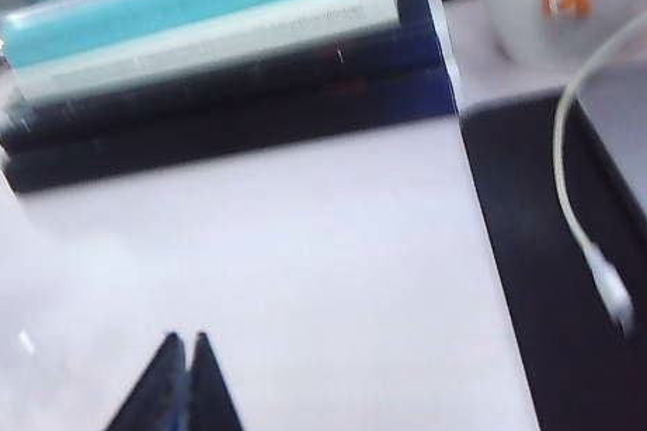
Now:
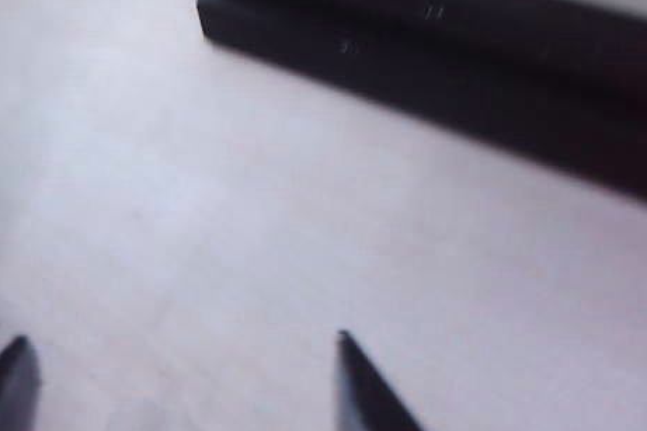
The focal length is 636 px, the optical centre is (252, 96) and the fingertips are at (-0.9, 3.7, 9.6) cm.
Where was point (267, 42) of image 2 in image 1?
[55, 172]
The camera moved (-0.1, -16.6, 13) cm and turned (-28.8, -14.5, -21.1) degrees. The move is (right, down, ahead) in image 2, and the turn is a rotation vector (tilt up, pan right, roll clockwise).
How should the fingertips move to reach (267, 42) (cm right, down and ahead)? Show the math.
Match in image 1: (55, 172)
Lens distortion: small
Without the rotation = (55, 172) rotated by (28.8, 14.5, 21.1) degrees = (259, -203)
Disparity in y = -203 - 42 = -245 px
Pixels from centre = -203 - 96 = -299 px
Depth = (focal length × move down - pixels from centre × move ahead) / disparity = (636 × (-16.6) - (-299) × 13) / (-245) = (-10557.6 - (-3887)) / (-245) = -6670.6 / (-245) = 27.2 cm
Right of the camera = (x - centre x) × depth / focal length = (267 - 252) × 27.2 / 636 = 0.6 cm
Down from the camera = (y - centre y) × depth / focal length = (42 - 96) × 27.2 / 636 = -2.3 cm
From the fingertips = (right, down, depth) - fingertips = (0.6, -2.3, 27.2) - (-0.9, 3.7, 9.6) = (1.5, -6.0, 17.6) cm
Between the fingers? no
